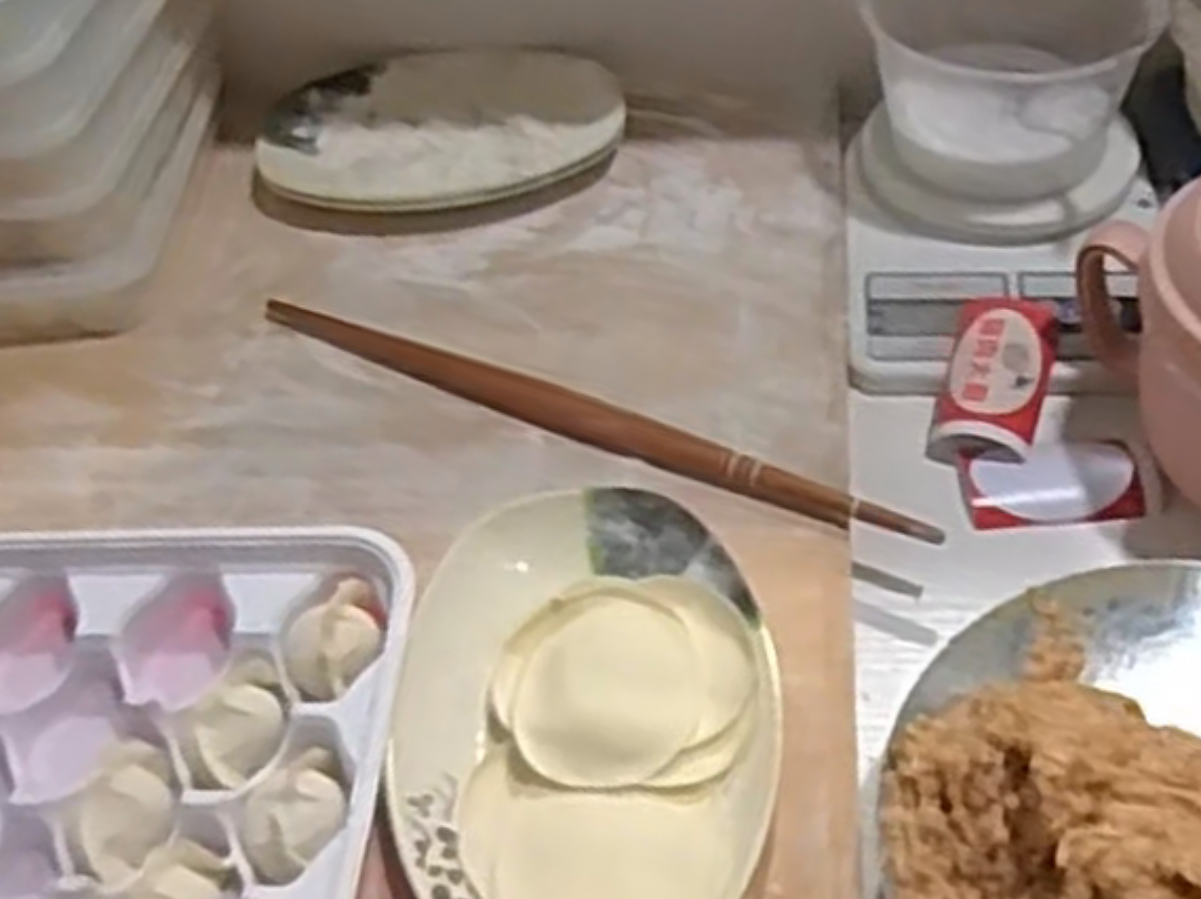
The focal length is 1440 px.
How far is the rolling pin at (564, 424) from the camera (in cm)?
65.0
